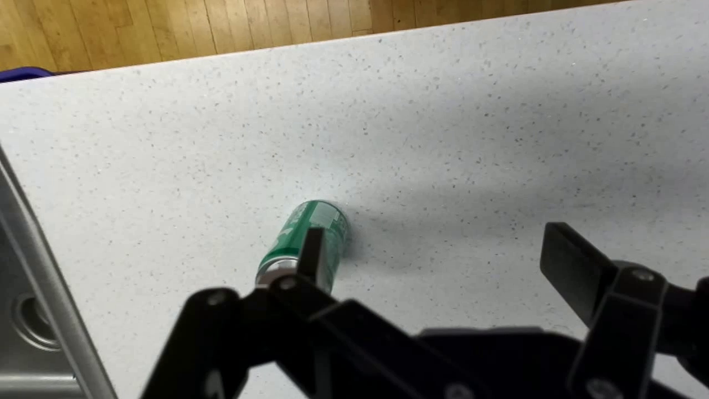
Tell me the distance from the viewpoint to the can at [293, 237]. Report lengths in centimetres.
30.8
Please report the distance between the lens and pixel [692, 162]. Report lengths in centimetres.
32.6
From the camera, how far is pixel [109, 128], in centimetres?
37.4
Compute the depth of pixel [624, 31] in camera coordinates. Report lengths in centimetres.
29.9
